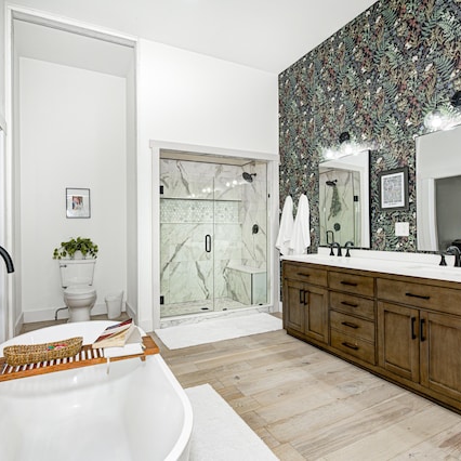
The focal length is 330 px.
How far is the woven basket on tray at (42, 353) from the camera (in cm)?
151.2
